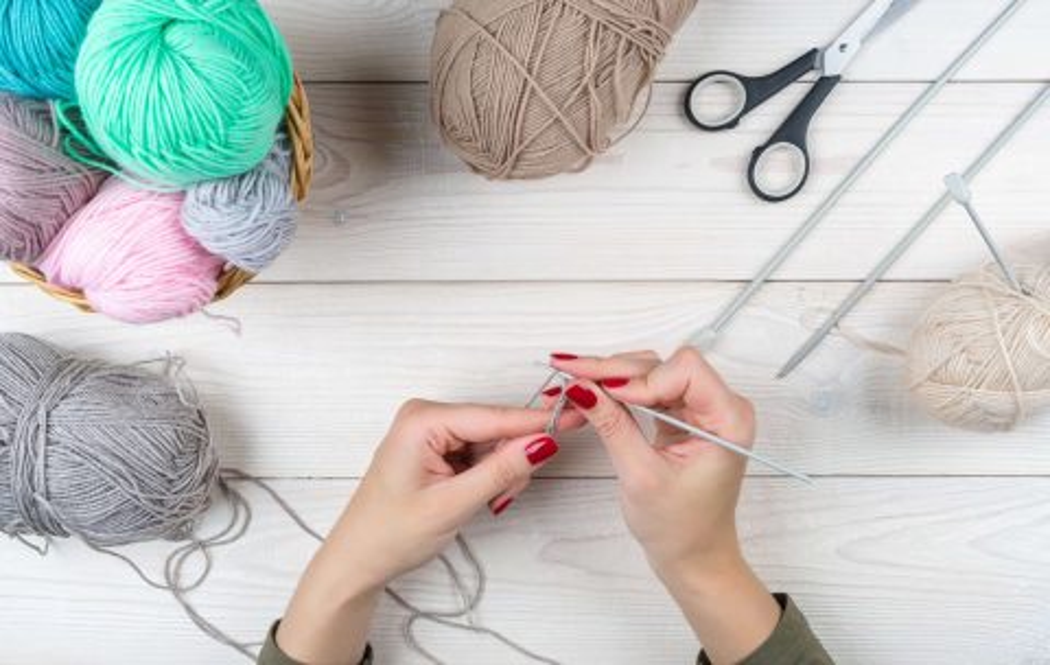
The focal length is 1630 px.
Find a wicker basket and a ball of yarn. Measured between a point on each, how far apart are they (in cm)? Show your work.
Wicker basket: pixel (232, 272), depth ≈ 89.9 cm
Ball of yarn: pixel (134, 257), depth ≈ 85.5 cm
Offset across the image ≈ 4.4 cm
Depth offset = 89.9 − 85.5 = 4.4 cm
Distance = √(offset across the image² + depth offset²) = √(4.4² + 4.4²) = 6.2 cm
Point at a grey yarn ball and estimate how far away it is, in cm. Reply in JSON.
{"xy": [246, 213], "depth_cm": 84.8}
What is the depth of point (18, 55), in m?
0.820
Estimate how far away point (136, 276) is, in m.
0.858
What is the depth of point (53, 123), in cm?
84.1
